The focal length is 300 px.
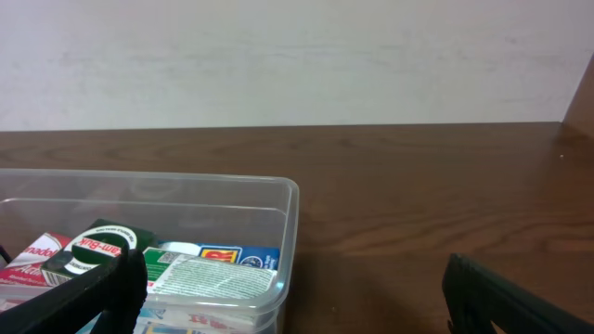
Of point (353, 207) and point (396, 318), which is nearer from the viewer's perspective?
point (396, 318)

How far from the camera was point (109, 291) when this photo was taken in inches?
3.03

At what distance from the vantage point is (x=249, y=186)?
0.28 m

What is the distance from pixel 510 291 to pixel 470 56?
1.982 ft

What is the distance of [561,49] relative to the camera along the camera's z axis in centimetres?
54.7

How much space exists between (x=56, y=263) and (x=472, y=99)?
683mm

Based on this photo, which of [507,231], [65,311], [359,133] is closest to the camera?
[65,311]

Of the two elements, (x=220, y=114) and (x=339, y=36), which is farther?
(x=220, y=114)

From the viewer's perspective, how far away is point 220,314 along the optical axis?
0.19m

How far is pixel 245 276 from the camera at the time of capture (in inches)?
8.66

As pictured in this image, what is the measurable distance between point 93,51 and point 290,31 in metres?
0.37

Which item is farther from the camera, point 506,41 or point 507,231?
point 506,41

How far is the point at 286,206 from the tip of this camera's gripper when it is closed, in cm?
18.8

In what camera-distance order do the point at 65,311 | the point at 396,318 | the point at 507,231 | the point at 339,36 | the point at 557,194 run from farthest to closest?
the point at 339,36 → the point at 557,194 → the point at 507,231 → the point at 396,318 → the point at 65,311

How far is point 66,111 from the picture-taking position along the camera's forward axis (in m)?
0.61

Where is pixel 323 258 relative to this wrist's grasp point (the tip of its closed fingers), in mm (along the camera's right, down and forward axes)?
(31, 63, 223)

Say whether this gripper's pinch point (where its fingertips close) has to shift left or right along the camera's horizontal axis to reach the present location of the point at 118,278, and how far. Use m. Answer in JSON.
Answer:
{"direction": "left", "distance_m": 0.047}

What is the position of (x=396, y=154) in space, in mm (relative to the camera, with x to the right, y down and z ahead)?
(175, -19, 512)

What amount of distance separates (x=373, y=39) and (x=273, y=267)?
0.45m

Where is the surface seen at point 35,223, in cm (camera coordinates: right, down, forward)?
(-27.6, 6.1, 31.8)

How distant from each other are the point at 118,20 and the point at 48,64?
169 mm

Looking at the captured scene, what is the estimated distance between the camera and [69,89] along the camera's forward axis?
585mm

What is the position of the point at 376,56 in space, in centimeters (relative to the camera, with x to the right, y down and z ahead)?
(15.2, -20.3, 55.4)

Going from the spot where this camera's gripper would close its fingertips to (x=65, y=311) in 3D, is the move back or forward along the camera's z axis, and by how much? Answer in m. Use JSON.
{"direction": "back", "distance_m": 0.032}

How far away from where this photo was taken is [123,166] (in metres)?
0.49

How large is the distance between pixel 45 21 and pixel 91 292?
2.198ft

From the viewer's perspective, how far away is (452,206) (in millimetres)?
390
